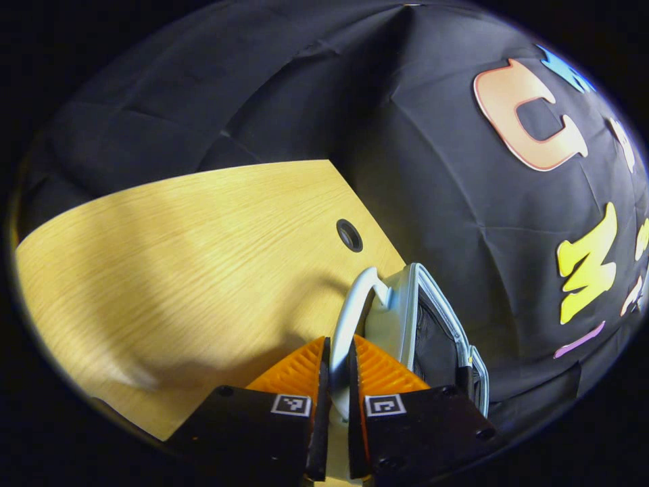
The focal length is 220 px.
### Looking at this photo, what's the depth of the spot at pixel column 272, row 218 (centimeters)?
18.7 centimeters.

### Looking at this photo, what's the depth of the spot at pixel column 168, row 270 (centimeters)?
9.6 centimeters.

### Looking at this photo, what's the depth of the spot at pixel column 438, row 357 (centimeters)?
20.9 centimeters.

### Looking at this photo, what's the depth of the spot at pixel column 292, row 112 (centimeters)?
35.3 centimeters.

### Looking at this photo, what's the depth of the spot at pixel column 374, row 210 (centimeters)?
40.3 centimeters.

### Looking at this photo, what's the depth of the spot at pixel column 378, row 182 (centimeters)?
37.6 centimeters.

